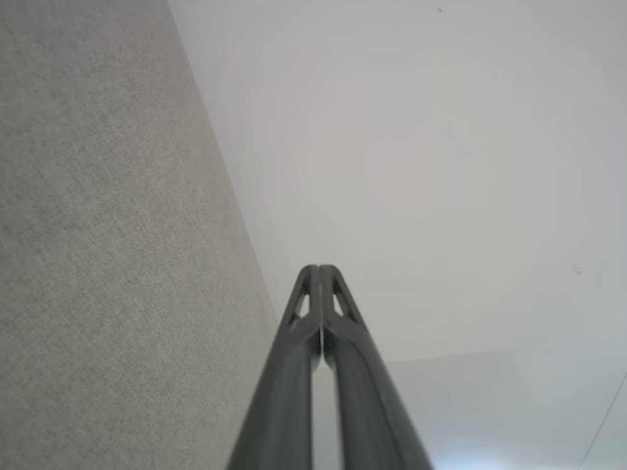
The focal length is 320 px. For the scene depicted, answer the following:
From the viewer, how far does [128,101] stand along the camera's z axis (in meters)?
0.24

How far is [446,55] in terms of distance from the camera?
1.513ft

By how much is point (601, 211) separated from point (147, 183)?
71.5 cm

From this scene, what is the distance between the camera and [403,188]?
1.940 feet

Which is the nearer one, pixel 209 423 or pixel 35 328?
pixel 35 328

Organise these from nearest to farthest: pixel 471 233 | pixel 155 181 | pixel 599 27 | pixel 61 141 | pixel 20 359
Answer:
pixel 20 359 → pixel 61 141 → pixel 155 181 → pixel 599 27 → pixel 471 233

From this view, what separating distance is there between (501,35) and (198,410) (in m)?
0.57

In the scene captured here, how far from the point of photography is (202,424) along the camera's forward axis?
0.850ft

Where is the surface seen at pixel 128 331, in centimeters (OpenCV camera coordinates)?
(-11.6, 6.1, 20.3)

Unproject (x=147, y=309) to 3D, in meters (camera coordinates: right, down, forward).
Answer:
(-0.114, 0.052, 0.222)

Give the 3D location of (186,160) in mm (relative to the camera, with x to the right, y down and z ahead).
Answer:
(-121, -72, 317)

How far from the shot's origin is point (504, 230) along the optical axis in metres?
0.61

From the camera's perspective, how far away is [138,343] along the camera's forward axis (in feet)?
0.69

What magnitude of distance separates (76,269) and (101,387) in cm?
6.8

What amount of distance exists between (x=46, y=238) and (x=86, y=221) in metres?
0.03

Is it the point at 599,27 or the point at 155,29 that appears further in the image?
the point at 599,27

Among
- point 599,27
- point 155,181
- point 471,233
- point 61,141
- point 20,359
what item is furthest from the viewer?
point 471,233

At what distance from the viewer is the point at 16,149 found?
0.16 meters

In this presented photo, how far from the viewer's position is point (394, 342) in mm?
850

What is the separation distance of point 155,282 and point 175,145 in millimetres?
134

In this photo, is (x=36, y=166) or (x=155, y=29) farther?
(x=155, y=29)

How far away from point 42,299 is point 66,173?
0.07m

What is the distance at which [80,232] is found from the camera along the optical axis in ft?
0.60
